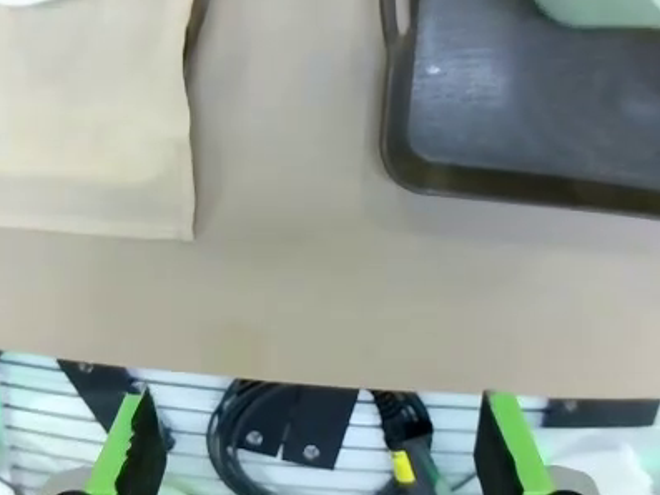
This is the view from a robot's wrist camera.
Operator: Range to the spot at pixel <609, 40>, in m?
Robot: 0.388 m.
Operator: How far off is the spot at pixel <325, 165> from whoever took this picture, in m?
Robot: 0.413 m.
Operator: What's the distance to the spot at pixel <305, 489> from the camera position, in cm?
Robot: 65.5 cm.
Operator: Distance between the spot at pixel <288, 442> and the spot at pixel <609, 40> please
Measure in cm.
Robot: 49.2 cm.
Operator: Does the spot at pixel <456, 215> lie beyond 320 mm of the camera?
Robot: Yes.
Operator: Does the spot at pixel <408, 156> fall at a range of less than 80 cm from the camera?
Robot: Yes.
